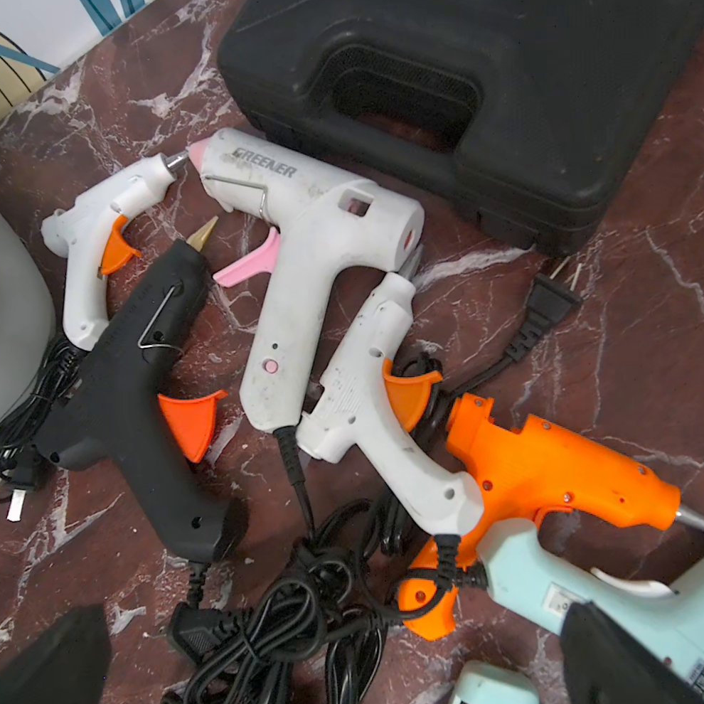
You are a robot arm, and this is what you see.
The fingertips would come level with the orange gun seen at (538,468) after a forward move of 0.119 m.
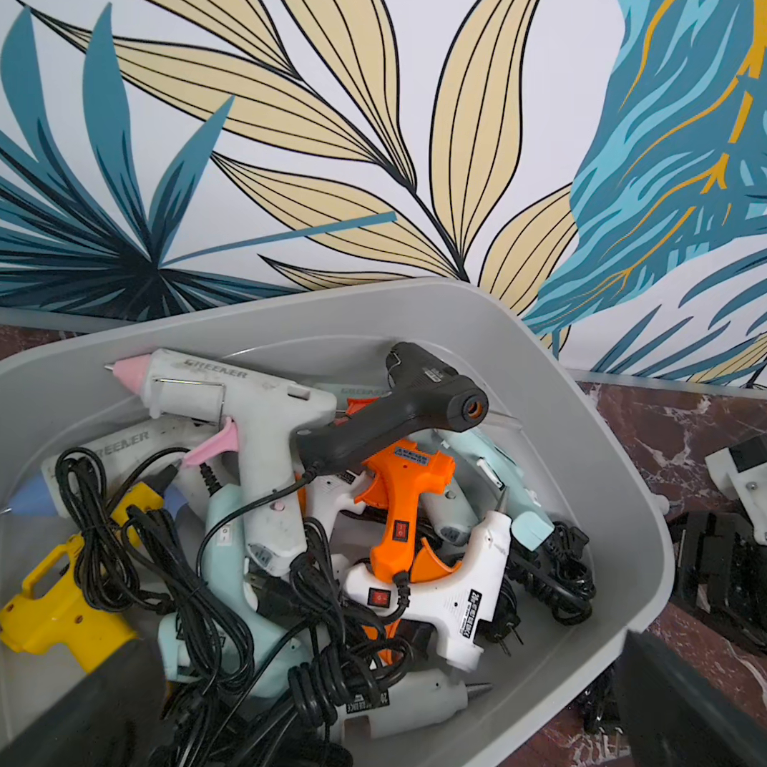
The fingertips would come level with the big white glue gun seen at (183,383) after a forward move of 0.244 m.
